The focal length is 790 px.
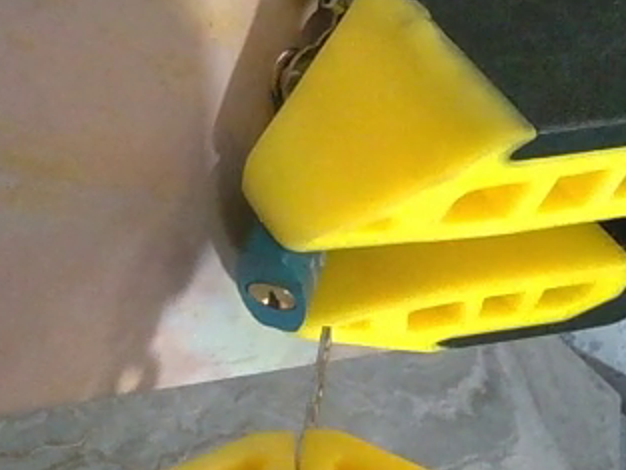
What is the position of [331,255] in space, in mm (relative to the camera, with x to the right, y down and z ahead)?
(3, 3, 135)

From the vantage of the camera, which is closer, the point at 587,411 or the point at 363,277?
the point at 363,277

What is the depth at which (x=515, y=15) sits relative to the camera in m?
0.11

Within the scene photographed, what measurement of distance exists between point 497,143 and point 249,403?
0.826 ft

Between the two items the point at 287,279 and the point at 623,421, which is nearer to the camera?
the point at 287,279

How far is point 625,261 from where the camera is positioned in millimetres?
139

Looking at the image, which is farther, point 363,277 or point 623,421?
point 623,421

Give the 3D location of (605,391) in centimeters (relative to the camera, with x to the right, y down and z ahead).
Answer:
(22.0, 11.7, 60.8)

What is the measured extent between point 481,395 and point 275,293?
0.37 metres

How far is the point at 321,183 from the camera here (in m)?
0.11

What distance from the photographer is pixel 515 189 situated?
0.368 feet

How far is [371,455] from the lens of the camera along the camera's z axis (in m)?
0.08

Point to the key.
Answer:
(321, 383)

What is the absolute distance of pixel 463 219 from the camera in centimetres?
11.4

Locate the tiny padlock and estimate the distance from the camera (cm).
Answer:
[283,271], 12.5 cm

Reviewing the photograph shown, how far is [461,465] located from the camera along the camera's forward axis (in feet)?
1.32

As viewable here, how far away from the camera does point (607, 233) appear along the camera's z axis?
0.461 feet

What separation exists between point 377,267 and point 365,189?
0.03 meters

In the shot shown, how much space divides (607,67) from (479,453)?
35.0 centimetres
